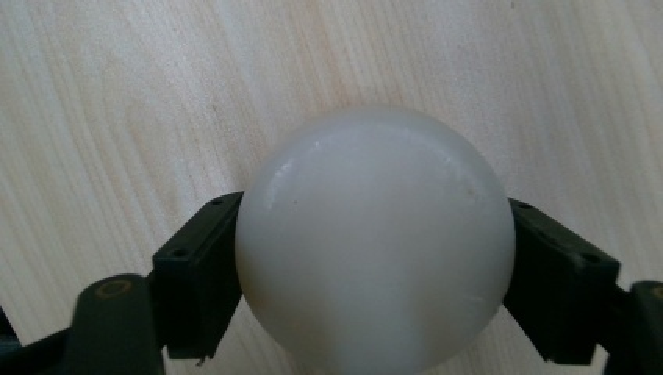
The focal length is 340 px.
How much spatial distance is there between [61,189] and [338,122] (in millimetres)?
99

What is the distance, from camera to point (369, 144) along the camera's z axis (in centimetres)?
6.8

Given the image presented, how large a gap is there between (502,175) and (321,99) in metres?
0.062

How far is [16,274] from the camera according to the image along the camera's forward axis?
0.376 ft

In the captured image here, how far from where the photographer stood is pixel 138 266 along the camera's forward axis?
0.374 feet

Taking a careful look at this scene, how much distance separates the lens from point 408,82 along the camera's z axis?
0.103 meters

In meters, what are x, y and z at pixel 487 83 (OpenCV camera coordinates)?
(0.047, -0.032, 0.103)

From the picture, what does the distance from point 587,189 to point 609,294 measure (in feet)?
0.188

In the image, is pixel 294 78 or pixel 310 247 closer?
pixel 310 247

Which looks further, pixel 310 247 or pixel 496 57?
pixel 496 57

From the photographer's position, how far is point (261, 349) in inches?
4.65

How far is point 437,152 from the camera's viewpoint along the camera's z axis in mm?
68

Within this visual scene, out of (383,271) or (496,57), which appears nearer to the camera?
(383,271)

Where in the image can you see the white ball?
(374,250)

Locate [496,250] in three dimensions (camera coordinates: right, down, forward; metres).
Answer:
(0.035, 0.013, 0.071)

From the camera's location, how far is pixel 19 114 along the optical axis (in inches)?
4.17

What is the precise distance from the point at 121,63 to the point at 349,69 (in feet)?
0.229

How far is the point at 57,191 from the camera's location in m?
0.110
